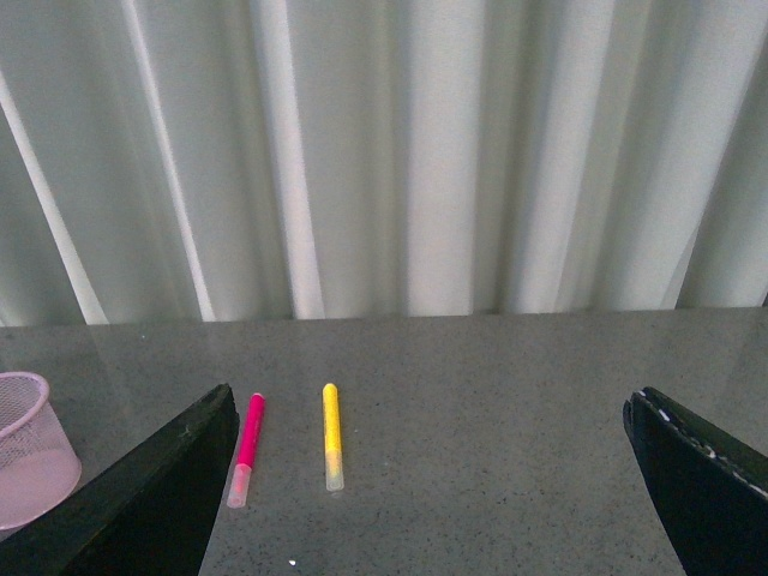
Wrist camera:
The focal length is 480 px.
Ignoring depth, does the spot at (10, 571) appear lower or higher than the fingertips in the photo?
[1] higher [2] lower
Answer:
[2] lower
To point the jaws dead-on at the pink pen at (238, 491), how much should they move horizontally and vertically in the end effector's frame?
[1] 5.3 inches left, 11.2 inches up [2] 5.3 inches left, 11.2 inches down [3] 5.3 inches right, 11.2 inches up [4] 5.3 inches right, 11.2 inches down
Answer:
[2] 5.3 inches left, 11.2 inches down
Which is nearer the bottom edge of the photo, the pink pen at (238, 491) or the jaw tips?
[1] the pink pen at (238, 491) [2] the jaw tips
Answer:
[1] the pink pen at (238, 491)
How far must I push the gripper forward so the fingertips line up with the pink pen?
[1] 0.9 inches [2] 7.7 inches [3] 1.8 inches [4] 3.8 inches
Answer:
[2] 7.7 inches
